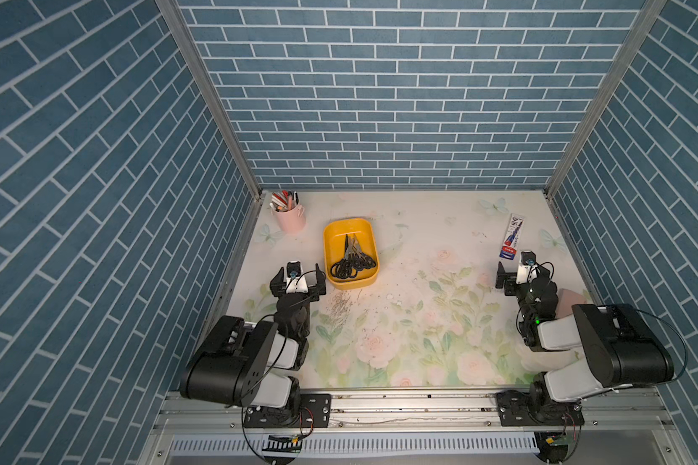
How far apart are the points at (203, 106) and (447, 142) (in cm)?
79.0
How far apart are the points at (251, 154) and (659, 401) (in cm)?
141.7
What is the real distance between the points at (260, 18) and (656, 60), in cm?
101.7
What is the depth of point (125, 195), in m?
0.650
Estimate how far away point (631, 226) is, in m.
0.857
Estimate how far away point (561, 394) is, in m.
0.612
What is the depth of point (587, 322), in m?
0.497
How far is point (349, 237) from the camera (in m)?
1.084
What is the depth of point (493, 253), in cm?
106.4
